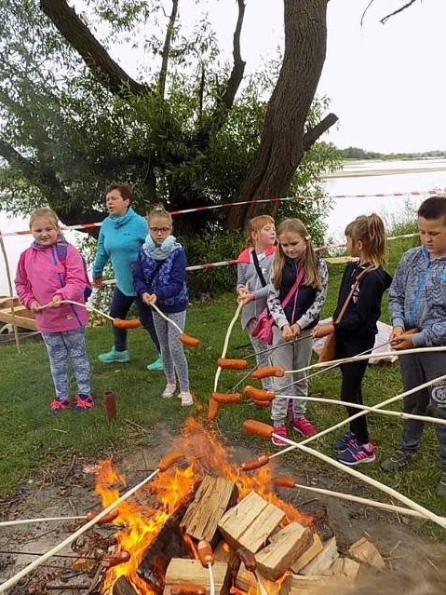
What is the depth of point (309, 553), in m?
2.498
